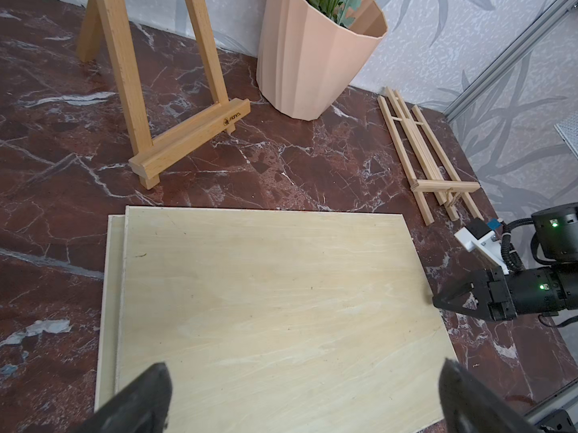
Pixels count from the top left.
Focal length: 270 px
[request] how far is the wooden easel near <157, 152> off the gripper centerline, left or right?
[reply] 17.0 centimetres to the left.
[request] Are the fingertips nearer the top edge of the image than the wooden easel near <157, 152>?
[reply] No.
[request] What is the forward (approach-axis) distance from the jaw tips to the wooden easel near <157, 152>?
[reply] 25.2 centimetres.
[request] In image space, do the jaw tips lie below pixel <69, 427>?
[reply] No.
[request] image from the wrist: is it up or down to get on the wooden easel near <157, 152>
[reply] Up.
